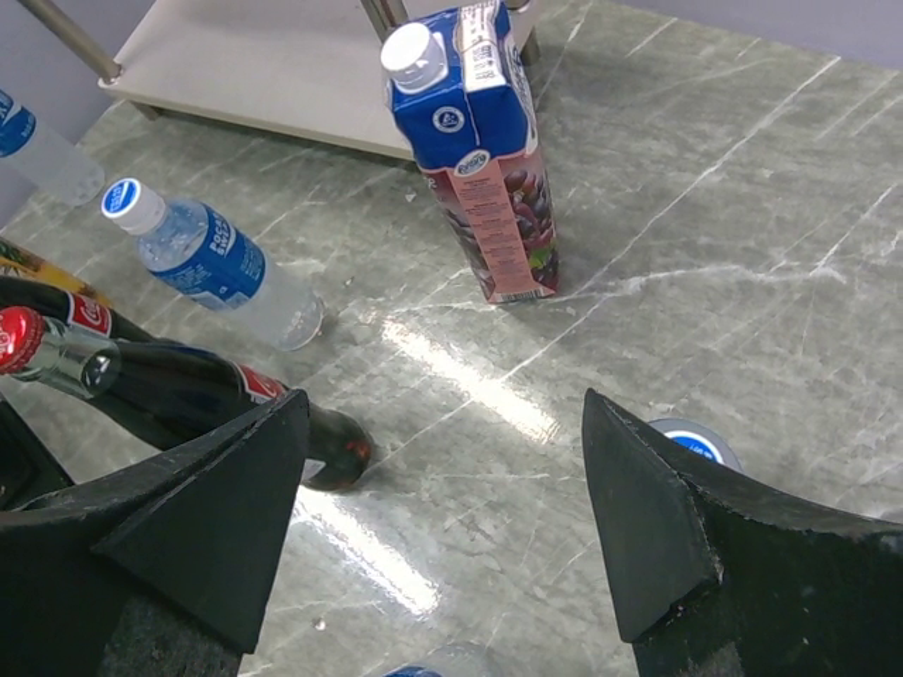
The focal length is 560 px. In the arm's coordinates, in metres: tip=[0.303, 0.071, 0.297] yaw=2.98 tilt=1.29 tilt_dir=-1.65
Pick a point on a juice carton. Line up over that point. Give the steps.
Juice carton: at (459, 90)
Spot straight below the gripper: (564, 509)
Error right in the image ≈ -0.014 m
Error up in the image ≈ 0.177 m
Image right, in the arm's axes = (cos(yaw), sin(yaw)) = (cos(2.98), sin(2.98)) = (-0.987, 0.161)
Image up, in the arm's axes = (-sin(yaw), cos(yaw)) = (-0.161, -0.987)
Move = error right * image right + error up * image up = -0.014 * (-0.987, 0.161) + 0.177 * (-0.161, -0.987) = (-0.015, -0.177) m
New position = tip + move = (0.303, 0.071) + (-0.015, -0.177) = (0.288, -0.106) m
Distance to move = sqrt((-0.015)^2 + (-0.177)^2) = 0.178 m
Lined up already (within 0.02 m)? 0.178 >= 0.02, so no
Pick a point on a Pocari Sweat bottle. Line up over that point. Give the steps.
Pocari Sweat bottle: at (189, 247)
Spot straight below the gripper: (564, 509)
Error right in the image ≈ -0.223 m
Error up in the image ≈ 0.160 m
Image right, in the arm's axes = (cos(yaw), sin(yaw)) = (cos(2.98), sin(2.98)) = (-0.987, 0.161)
Image up, in the arm's axes = (-sin(yaw), cos(yaw)) = (-0.161, -0.987)
Move = error right * image right + error up * image up = -0.223 * (-0.987, 0.161) + 0.160 * (-0.161, -0.987) = (0.194, -0.194) m
New position = tip + move = (0.303, 0.071) + (0.194, -0.194) = (0.497, -0.123) m
Distance to move = sqrt(0.194^2 + (-0.194)^2) = 0.274 m
Lined up already (within 0.02 m)? 0.274 >= 0.02, so no
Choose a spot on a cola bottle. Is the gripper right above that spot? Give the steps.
Cola bottle: at (167, 394)
Spot straight below the gripper: (564, 509)
Error right in the image ≈ -0.171 m
Error up in the image ≈ 0.039 m
Image right, in the arm's axes = (cos(yaw), sin(yaw)) = (cos(2.98), sin(2.98)) = (-0.987, 0.161)
Image up, in the arm's axes = (-sin(yaw), cos(yaw)) = (-0.161, -0.987)
Move = error right * image right + error up * image up = -0.171 * (-0.987, 0.161) + 0.039 * (-0.161, -0.987) = (0.162, -0.066) m
New position = tip + move = (0.303, 0.071) + (0.162, -0.066) = (0.465, 0.005) m
Distance to move = sqrt(0.162^2 + (-0.066)^2) = 0.175 m
Lined up (within 0.02 m)? 0.175 >= 0.02, so no
